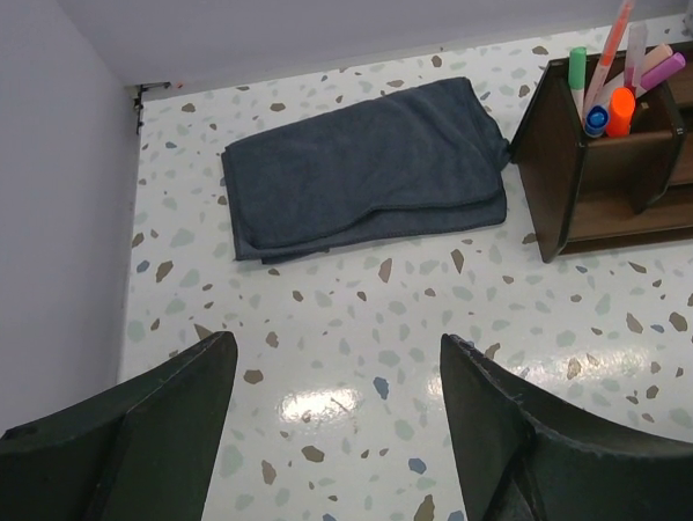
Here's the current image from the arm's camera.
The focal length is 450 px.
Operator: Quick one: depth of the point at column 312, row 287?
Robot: 0.464m.
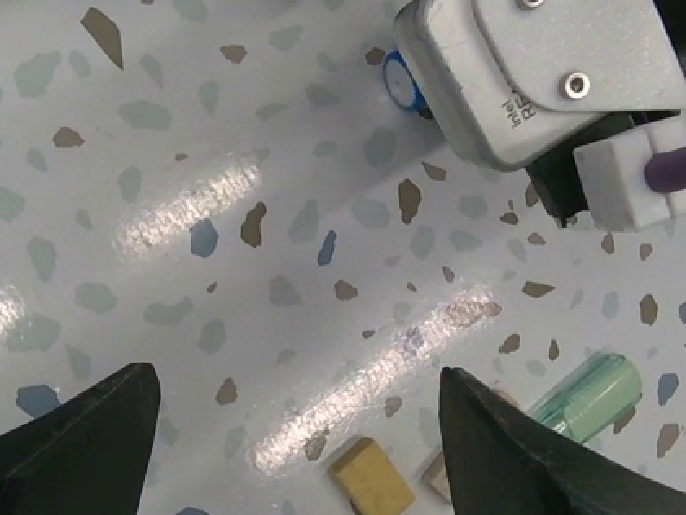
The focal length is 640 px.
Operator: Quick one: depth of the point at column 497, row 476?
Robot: 0.101m.
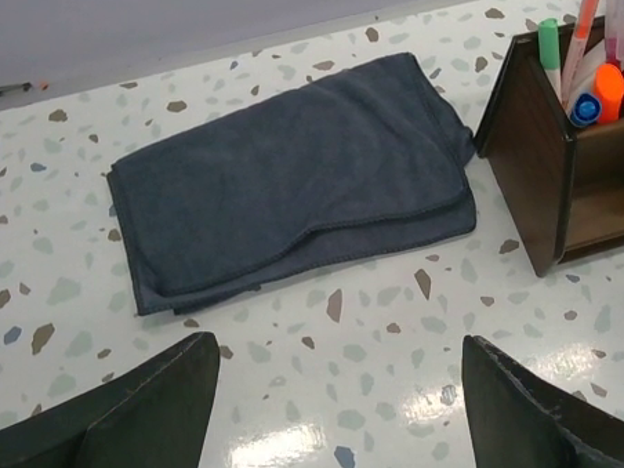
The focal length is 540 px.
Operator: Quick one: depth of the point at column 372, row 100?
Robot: 0.493m.
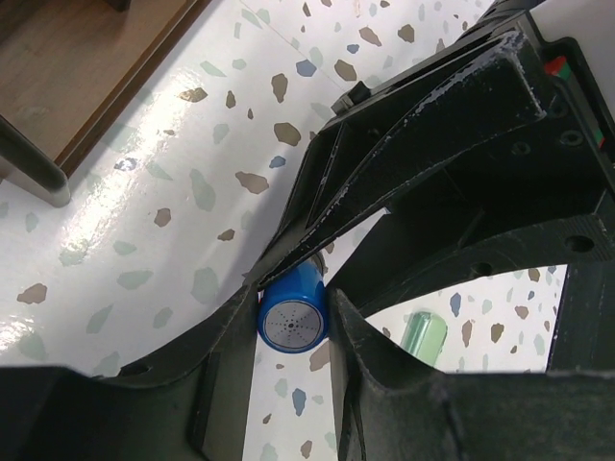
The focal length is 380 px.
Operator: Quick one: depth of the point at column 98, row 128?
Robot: 0.178m.
